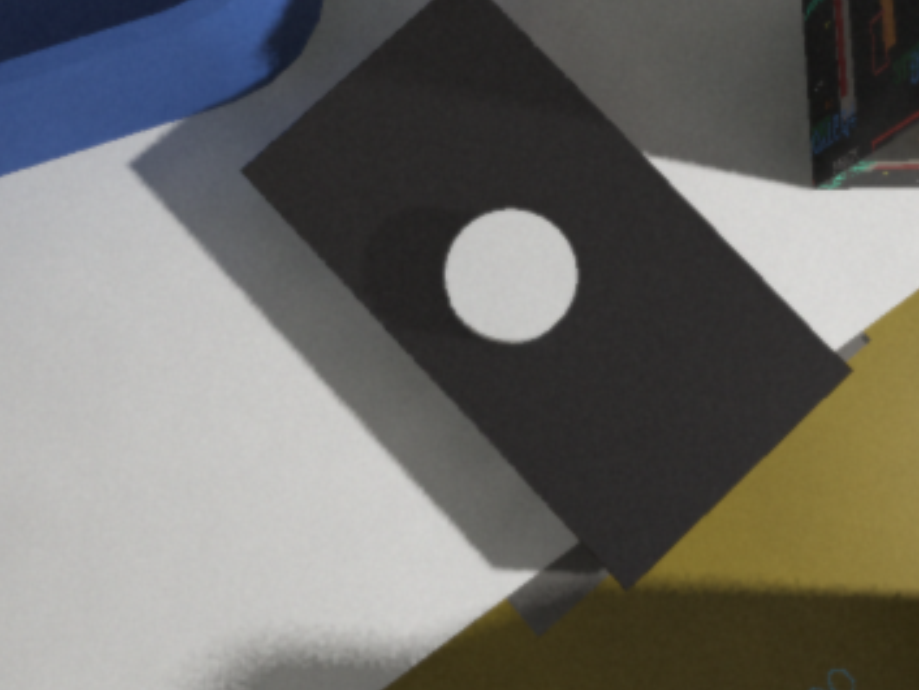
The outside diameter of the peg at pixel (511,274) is 3.1 cm.
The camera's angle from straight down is 3 deg.
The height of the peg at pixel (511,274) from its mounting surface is 1.3 cm.
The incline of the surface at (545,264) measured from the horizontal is 0 deg.
